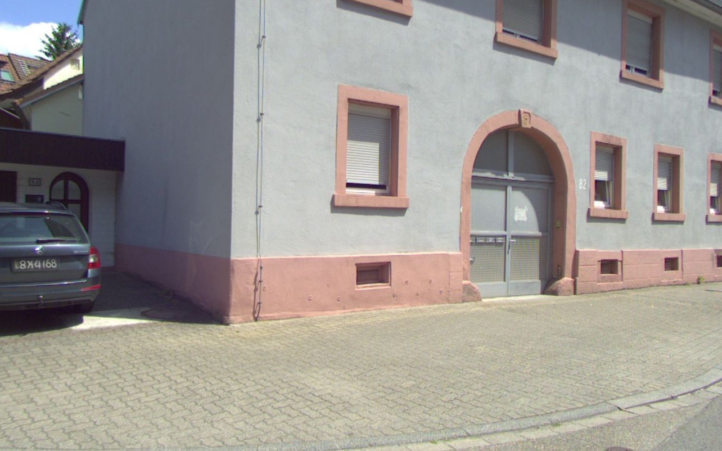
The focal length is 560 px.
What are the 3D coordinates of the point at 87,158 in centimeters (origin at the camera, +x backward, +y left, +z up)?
(-1068, 547, 129)

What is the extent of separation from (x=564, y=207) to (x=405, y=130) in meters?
4.49

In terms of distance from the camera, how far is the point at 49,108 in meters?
14.0

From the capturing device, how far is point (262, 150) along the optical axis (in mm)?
7494

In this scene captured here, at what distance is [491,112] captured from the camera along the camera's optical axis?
33.8ft

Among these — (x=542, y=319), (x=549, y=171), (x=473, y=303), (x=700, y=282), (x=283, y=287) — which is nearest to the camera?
(x=283, y=287)

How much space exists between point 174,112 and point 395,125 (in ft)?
11.9

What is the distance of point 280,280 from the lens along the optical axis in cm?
766

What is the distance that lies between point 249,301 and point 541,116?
6.93m

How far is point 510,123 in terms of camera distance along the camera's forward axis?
10.8 meters

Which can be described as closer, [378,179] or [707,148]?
[378,179]

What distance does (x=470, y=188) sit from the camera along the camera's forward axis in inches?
394

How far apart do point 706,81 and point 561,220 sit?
6.64m

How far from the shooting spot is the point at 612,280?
41.2ft

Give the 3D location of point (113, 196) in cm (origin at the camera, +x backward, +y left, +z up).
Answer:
(-1171, 540, 61)

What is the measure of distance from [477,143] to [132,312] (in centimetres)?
635

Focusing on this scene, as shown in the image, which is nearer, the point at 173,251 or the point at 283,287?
the point at 283,287

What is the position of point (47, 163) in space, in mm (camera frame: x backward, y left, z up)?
(-10186, 6017, 1138)

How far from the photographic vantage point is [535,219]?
11.7 metres

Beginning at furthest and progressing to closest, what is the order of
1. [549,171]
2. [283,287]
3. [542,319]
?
[549,171], [542,319], [283,287]

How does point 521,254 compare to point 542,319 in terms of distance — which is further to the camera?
point 521,254

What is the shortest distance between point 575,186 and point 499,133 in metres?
2.15

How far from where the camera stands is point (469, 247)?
10.0 metres
